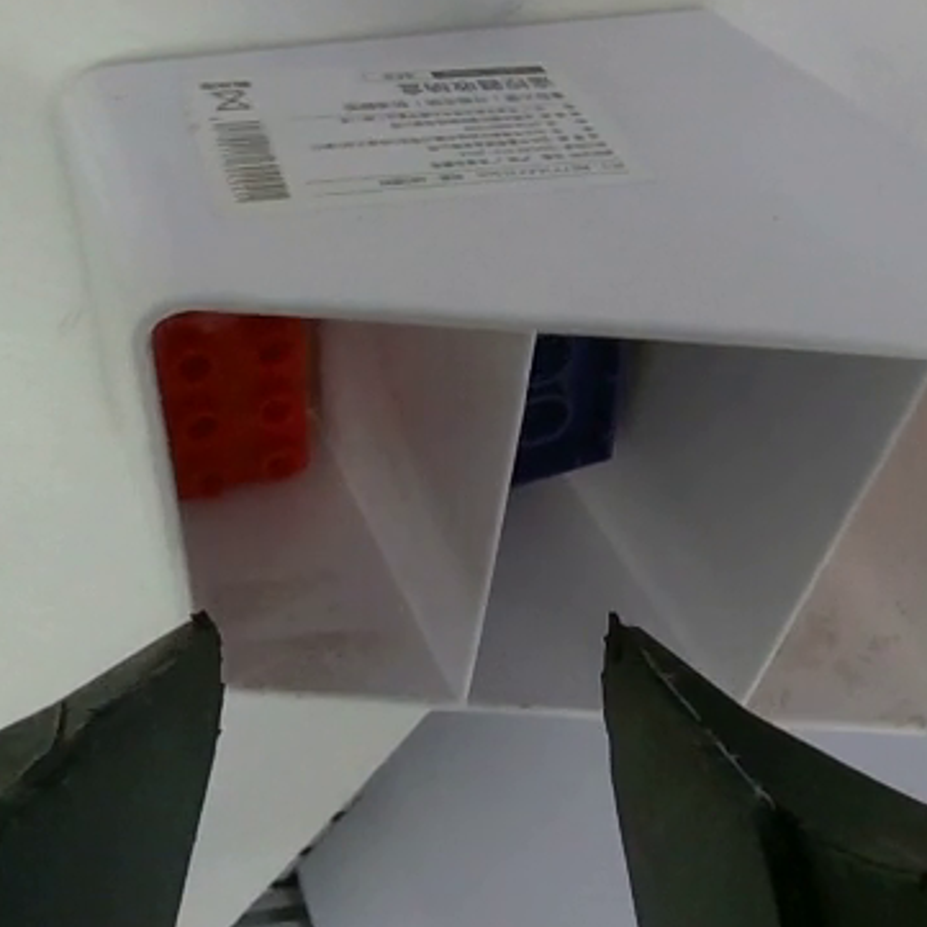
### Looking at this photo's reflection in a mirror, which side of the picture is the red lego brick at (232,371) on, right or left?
Right

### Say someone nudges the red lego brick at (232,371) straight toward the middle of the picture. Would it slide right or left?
Right

